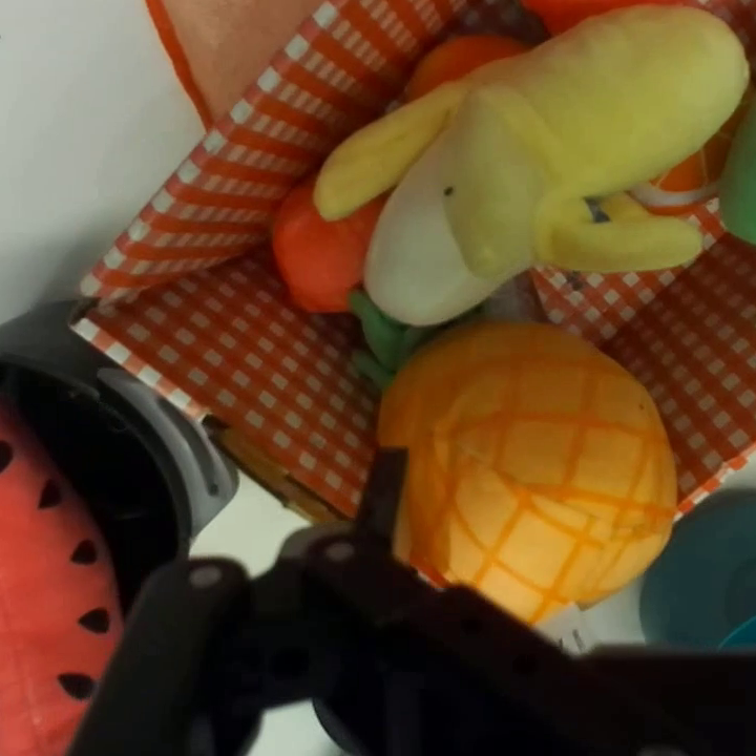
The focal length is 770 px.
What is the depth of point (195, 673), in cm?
9.0
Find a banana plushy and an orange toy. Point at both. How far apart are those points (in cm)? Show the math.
Banana plushy: pixel (573, 119), depth ≈ 19.7 cm
Orange toy: pixel (317, 245), depth ≈ 25.0 cm
Offset in the image plane ≈ 7.9 cm
Depth offset = 25.0 − 19.7 = 5.3 cm
Distance = √(offset in the image plane² + depth offset²) = √(7.9² + 5.3²) = 9.5 cm
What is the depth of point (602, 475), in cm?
20.0
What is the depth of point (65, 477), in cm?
26.4
